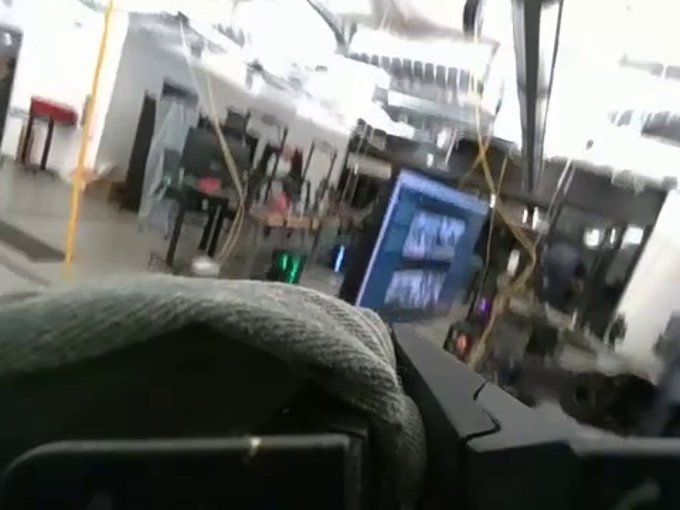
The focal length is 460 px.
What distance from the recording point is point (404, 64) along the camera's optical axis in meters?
4.31

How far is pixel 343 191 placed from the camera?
5.09 metres

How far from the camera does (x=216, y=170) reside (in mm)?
4448

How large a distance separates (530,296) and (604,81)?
180.7 cm

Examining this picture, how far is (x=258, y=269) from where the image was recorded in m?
4.98

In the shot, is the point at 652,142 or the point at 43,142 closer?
the point at 652,142

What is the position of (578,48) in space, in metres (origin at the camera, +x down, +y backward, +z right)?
(-1.572, -3.504, 1.820)

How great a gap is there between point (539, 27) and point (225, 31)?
3.48 meters

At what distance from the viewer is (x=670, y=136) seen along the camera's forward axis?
374.0 centimetres

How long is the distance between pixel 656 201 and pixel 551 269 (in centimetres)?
134.1

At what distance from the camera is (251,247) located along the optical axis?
4.82 metres

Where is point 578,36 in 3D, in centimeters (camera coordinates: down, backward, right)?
(-161.0, -337.9, 175.5)

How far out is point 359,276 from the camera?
1055mm

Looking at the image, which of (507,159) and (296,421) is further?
(507,159)

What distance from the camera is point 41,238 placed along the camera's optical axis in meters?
3.99

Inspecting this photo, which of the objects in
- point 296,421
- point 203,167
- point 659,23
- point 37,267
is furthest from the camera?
point 203,167

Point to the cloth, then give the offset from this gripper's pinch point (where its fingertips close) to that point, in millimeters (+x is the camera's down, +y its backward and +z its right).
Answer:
(303, 340), offset (-6, 35, -15)

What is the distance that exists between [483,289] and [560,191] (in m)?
1.34
